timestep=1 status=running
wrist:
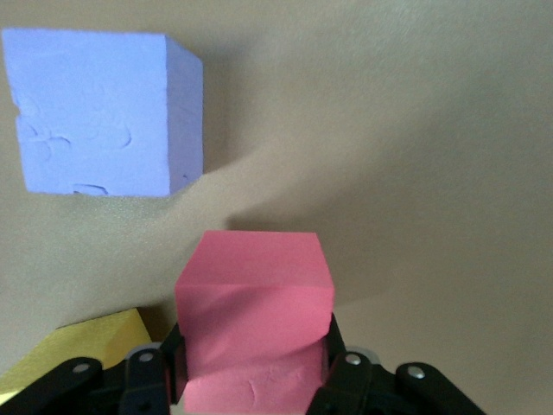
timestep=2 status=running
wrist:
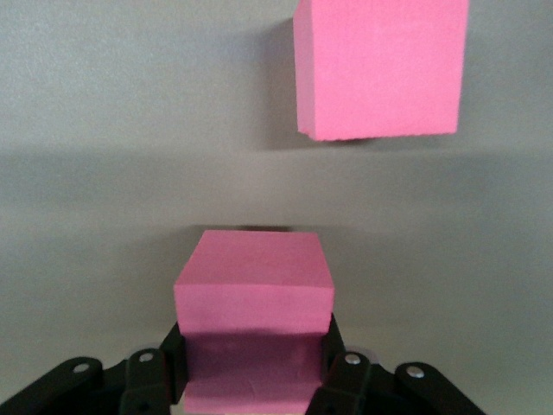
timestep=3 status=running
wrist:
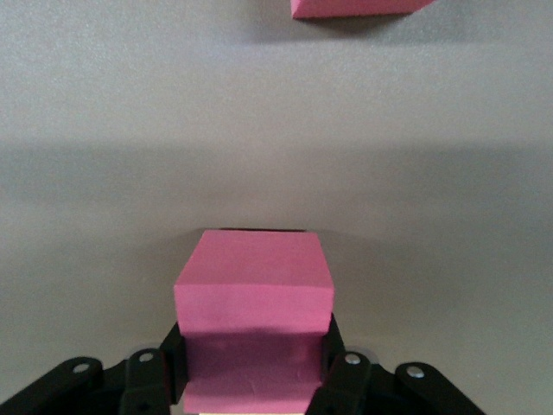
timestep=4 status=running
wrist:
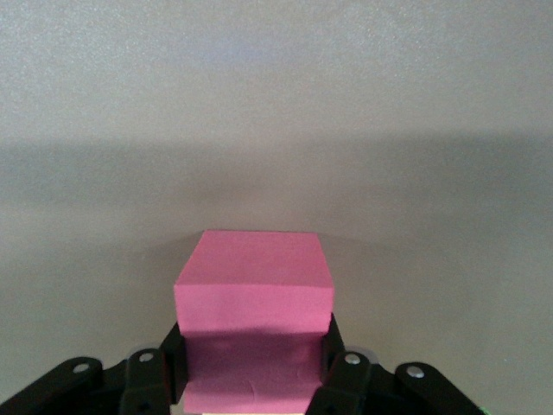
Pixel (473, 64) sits fifteen centimetres from the camera.
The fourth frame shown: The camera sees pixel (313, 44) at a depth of fifteen centimetres.
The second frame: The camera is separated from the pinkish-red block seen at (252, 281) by thirteen centimetres.
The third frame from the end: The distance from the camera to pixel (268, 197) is twenty centimetres.
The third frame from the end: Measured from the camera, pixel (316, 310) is thirteen centimetres away.
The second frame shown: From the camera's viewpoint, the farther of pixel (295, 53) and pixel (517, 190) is pixel (517, 190).
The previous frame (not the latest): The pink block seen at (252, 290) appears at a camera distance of twelve centimetres.
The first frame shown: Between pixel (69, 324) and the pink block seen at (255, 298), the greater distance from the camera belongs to pixel (69, 324).
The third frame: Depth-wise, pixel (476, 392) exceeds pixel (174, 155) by six centimetres.
